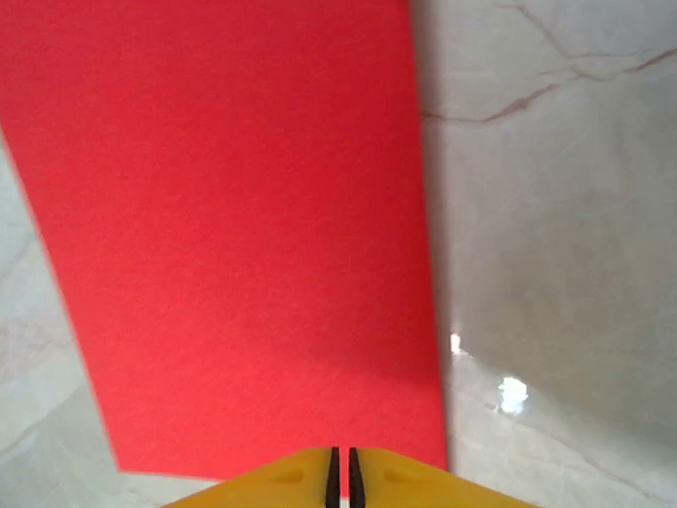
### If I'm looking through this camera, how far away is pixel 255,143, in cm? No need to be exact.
Around 11 cm.

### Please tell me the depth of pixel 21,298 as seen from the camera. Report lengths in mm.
218 mm or so.

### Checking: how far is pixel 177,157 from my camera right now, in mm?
It's about 122 mm away.

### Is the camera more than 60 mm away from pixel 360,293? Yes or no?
Yes

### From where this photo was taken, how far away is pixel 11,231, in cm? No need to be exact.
21 cm or so.

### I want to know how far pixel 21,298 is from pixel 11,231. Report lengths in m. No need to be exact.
Just about 0.03 m.

